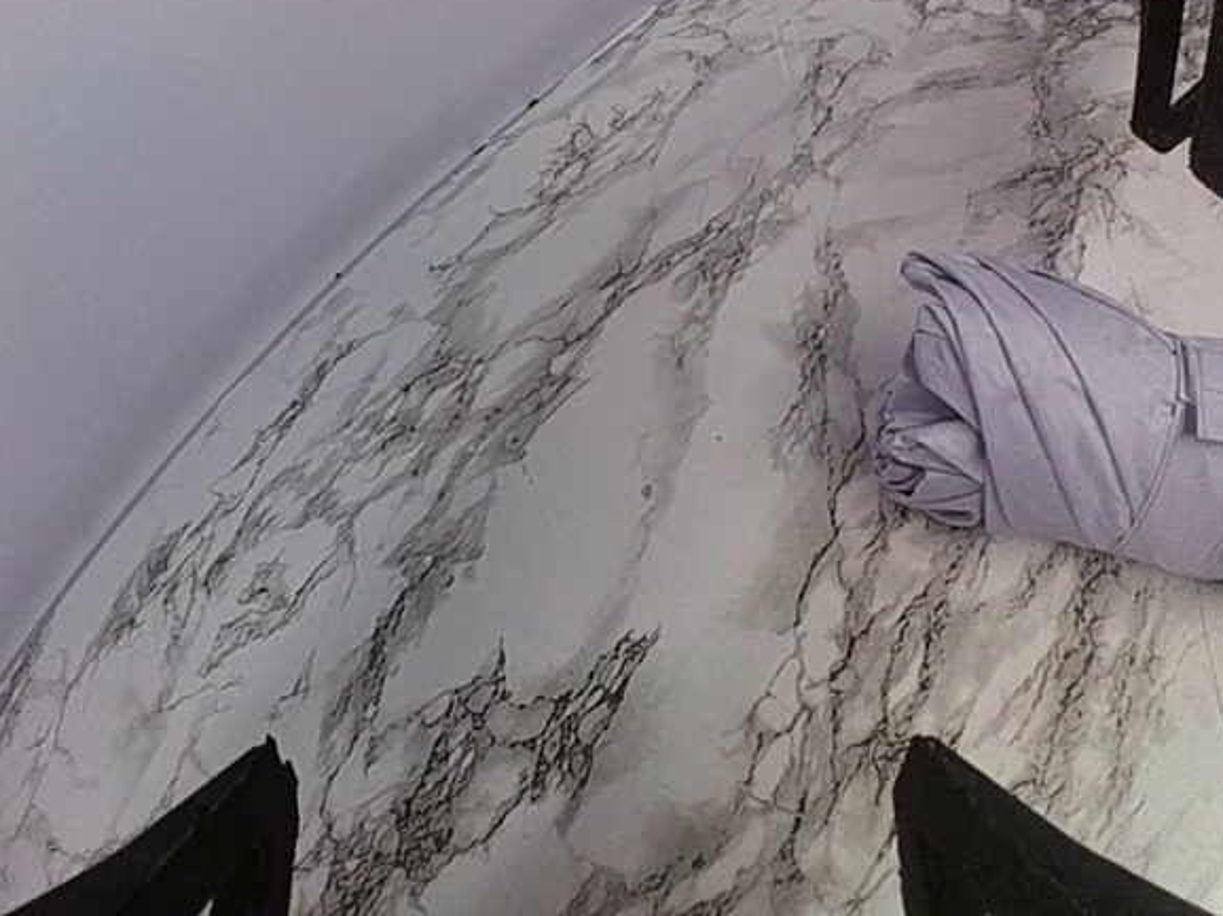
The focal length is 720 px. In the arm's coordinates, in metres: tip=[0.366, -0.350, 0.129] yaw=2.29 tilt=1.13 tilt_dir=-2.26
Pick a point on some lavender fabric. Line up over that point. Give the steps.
Lavender fabric: pixel (1042, 413)
Going straight down, the gripper lands at: (731, 844)
Gap right in the picture ≈ 0.104 m
Gap up in the picture ≈ 0.084 m
Picture right, in the arm's axes = (cos(yaw), sin(yaw)) = (cos(2.29), sin(2.29)) = (-0.659, 0.752)
Picture up, in the arm's axes = (-sin(yaw), cos(yaw)) = (-0.752, -0.659)
Move = gap right · picture right + gap up · picture up = 0.104 · (-0.659, 0.752) + 0.084 · (-0.752, -0.659) = (-0.132, 0.023) m
Goal = tip + move = (0.366, -0.350) + (-0.132, 0.023) = (0.234, -0.327) m
Distance to move = √((-0.132)² + 0.023²) = 0.134 m
Lined up before the move (within 0.02 m)? 0.134 ≥ 0.02, so no
